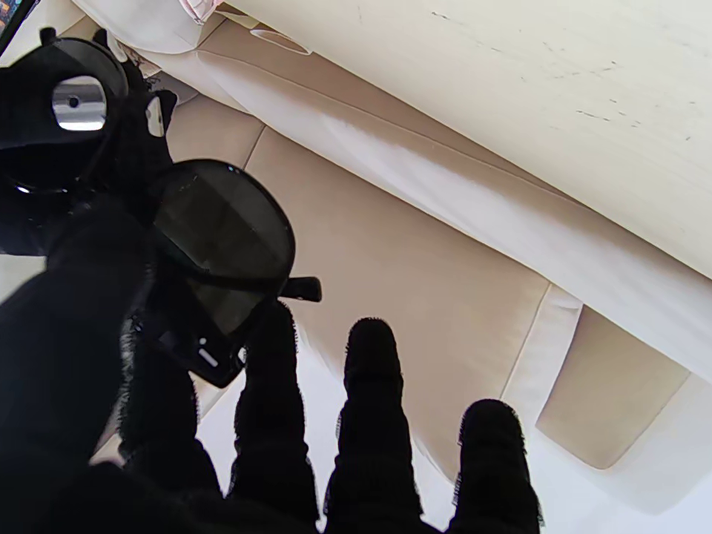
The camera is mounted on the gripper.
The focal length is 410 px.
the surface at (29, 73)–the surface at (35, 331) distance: 0.112 meters
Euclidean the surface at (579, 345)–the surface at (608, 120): 0.217 meters
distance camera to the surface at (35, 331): 0.055 meters
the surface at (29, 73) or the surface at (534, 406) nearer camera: the surface at (29, 73)
